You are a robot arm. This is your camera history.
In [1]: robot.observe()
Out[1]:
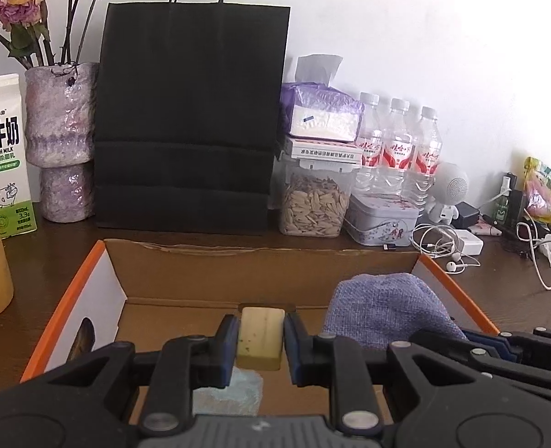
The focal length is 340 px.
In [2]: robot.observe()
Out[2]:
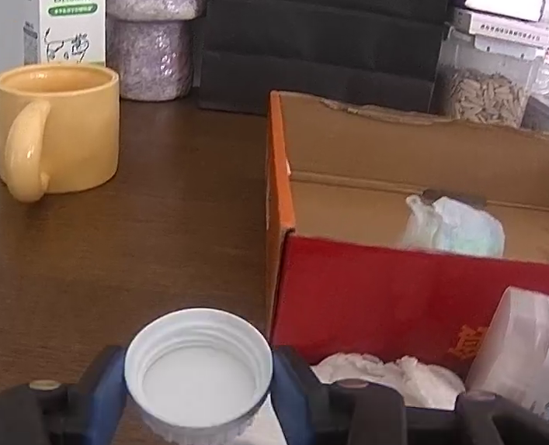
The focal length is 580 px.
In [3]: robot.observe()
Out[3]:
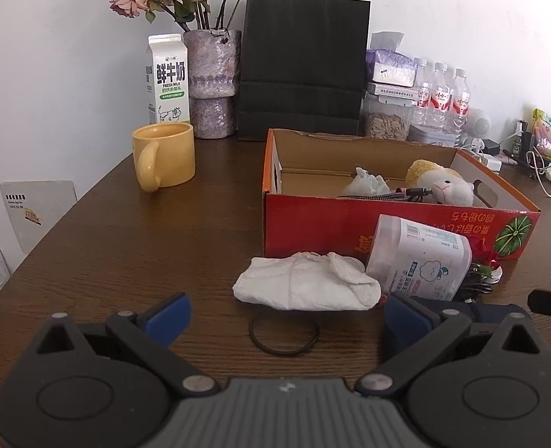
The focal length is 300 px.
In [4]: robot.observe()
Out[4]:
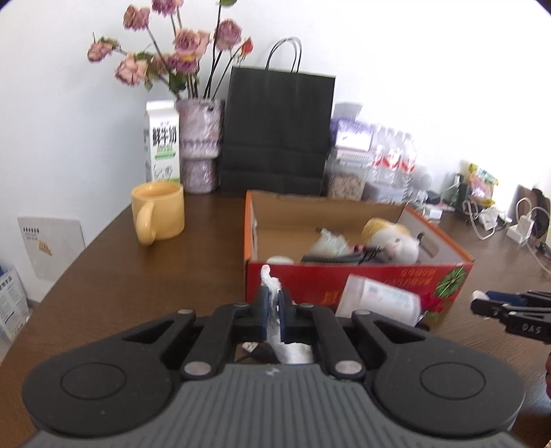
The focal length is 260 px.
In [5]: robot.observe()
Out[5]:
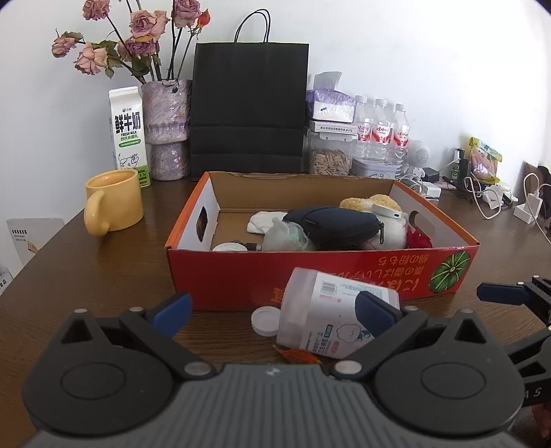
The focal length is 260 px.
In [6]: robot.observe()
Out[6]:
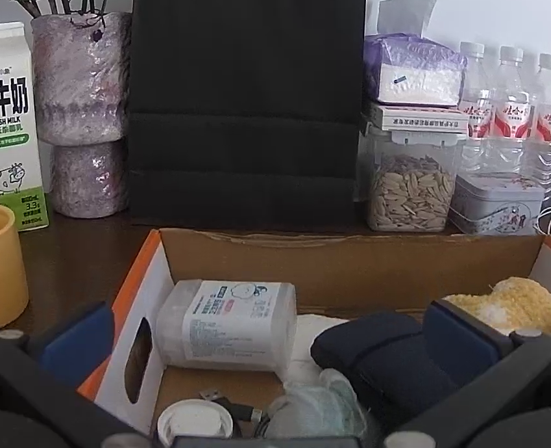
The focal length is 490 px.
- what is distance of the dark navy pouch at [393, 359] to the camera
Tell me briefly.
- Around 9.2 inches.
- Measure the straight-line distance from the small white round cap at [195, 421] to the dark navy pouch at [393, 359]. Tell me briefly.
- Around 4.4 inches, point to point.
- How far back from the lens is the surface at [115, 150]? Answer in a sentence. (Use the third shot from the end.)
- I'd estimate 25.7 inches.
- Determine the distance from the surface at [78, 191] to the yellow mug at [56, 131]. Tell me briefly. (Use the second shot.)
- Somewhere around 2.1 inches.
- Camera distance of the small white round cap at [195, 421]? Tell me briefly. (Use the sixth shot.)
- 9.8 inches from the camera.
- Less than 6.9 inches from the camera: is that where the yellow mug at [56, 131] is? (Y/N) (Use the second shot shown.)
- N
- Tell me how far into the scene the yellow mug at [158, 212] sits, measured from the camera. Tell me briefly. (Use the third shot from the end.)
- 15.1 inches.
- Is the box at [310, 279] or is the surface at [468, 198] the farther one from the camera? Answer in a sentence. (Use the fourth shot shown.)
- The more distant is the surface at [468, 198].
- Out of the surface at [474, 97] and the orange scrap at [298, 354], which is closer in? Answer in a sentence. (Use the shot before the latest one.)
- That's the orange scrap at [298, 354].
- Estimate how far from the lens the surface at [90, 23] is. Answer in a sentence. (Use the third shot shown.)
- It's 22.1 inches away.
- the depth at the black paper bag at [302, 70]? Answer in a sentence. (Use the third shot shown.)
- The camera is 21.8 inches from the black paper bag at [302, 70].
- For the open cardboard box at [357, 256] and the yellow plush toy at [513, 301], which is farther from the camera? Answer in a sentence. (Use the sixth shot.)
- The open cardboard box is further away.
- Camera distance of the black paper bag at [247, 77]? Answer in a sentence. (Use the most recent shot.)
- The black paper bag at [247, 77] sits about 19.4 inches away.
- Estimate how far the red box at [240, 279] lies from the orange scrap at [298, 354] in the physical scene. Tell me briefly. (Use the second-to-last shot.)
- About 3.0 inches, straight-line.
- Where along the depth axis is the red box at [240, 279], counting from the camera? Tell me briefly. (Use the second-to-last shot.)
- 8.2 inches or so.
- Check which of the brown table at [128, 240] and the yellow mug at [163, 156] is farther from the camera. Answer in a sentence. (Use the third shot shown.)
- It would be the yellow mug.
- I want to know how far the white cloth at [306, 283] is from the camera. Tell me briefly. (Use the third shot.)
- 9.0 inches or so.
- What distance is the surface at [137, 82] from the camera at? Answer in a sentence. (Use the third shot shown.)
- The depth is 25.8 inches.
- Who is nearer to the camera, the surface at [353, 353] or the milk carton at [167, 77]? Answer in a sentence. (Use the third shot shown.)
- The surface at [353, 353] is nearer.
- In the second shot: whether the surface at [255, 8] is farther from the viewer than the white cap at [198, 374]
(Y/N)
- Y
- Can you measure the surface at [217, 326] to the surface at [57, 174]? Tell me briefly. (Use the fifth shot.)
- Just about 32.7 inches.
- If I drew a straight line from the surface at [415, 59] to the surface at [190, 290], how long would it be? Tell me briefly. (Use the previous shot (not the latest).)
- approx 31.7 inches
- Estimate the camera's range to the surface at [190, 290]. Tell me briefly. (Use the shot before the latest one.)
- About 8.4 inches.
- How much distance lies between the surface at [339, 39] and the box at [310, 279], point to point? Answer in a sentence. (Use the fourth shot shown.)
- My estimate is 26.8 inches.
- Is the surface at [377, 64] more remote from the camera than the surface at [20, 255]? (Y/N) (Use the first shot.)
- Y
